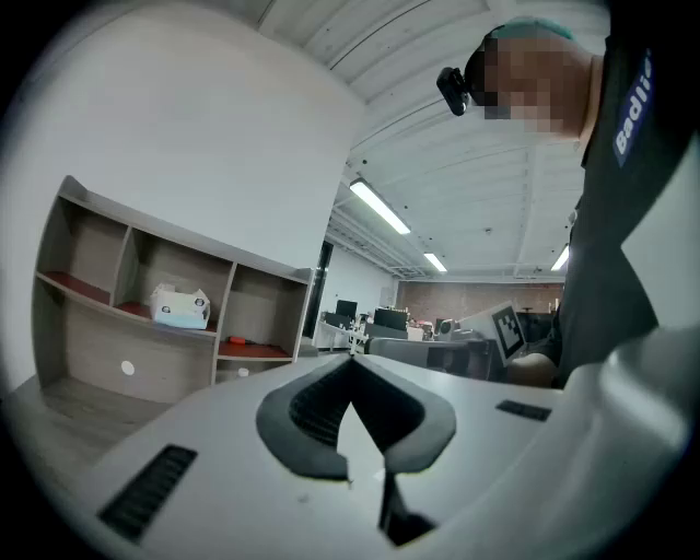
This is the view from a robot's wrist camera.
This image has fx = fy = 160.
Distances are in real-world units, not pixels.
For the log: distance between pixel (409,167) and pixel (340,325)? Roughly 3.0 m in a straight line.
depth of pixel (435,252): About 3.8 m.
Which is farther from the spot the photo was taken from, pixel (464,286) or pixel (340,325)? It would be pixel (464,286).
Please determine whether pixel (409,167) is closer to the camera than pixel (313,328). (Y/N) Y
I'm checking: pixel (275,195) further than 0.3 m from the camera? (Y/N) Y
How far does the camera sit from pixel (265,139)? Around 0.5 m.
